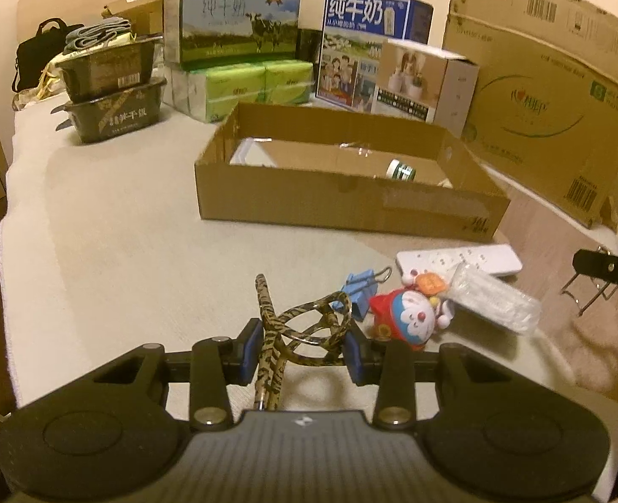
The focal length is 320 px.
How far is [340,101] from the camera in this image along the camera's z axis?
0.663m

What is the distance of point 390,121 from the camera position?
44.7 cm

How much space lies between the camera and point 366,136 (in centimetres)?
46.7

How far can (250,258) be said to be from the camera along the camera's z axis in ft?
0.924

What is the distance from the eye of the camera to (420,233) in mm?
328

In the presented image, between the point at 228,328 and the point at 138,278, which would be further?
the point at 138,278

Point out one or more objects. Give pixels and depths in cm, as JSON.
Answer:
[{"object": "open carton", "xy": [345, 196], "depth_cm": 29.6}, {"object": "blue clip", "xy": [360, 291], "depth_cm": 24.3}, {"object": "counter", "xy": [122, 243], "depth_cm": 27.7}]

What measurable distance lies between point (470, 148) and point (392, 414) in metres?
0.617

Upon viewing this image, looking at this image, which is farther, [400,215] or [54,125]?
[54,125]

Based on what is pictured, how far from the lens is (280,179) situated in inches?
11.15

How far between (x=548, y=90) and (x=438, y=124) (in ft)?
0.744

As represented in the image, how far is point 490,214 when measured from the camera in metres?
0.311

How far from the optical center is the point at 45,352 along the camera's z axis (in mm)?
178

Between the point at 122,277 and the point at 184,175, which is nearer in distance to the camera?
the point at 122,277

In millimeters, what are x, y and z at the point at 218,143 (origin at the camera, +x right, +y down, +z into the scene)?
(-104, -125, 338)

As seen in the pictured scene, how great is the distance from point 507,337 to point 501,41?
0.501m

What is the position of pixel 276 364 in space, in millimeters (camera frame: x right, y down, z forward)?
(-14, 51, 136)

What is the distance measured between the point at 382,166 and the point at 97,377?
443 millimetres
